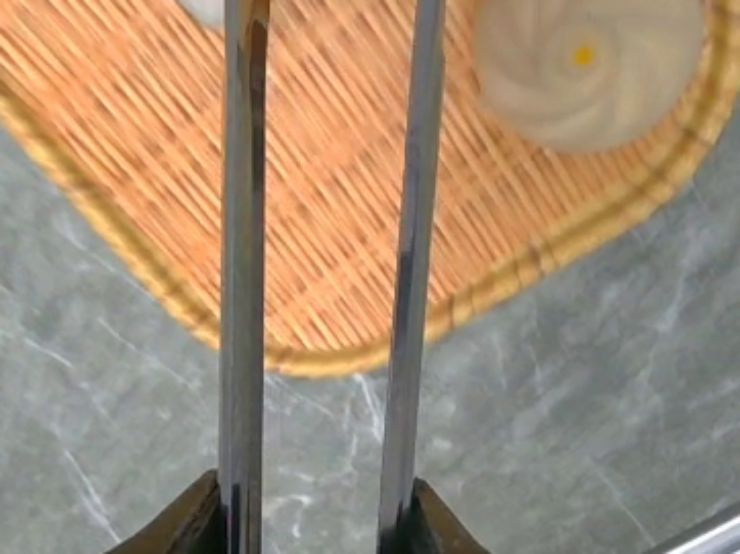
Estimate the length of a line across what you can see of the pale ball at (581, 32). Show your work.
True span: about 6.0 cm
Endpoints: (473, 32), (706, 32)
Span in pixels = 706 - 473 = 233 px
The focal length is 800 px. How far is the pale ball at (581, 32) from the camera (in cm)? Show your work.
Depth = focal length * true span / span in pixels = 800 * 6.0 / 233 = 20.6 cm
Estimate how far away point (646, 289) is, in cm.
28.5
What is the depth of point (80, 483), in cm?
34.6
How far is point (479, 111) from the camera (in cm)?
24.5
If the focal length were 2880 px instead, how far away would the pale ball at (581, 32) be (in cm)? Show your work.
Depth = focal length * true span / span in pixels = 2880 * 6.0 / 233 = 74.2 cm
